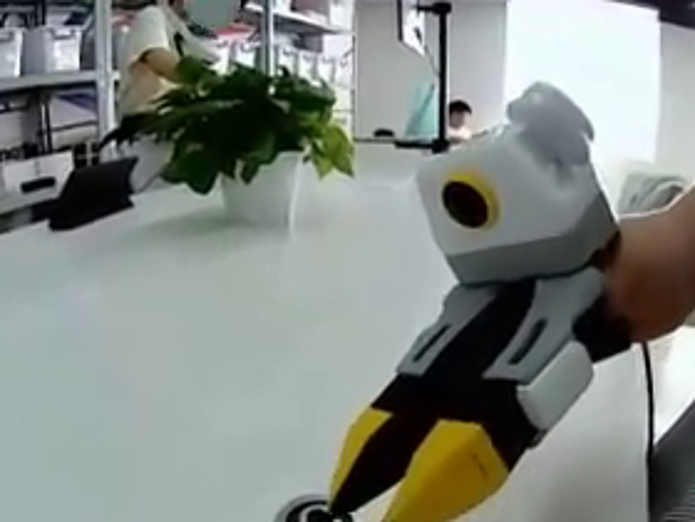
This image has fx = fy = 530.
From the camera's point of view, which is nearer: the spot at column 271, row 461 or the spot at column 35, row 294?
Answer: spot at column 271, row 461
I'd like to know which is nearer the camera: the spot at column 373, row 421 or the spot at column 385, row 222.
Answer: spot at column 373, row 421
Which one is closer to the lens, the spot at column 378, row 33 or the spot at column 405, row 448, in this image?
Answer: spot at column 405, row 448
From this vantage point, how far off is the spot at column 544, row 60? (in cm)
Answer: 489.3
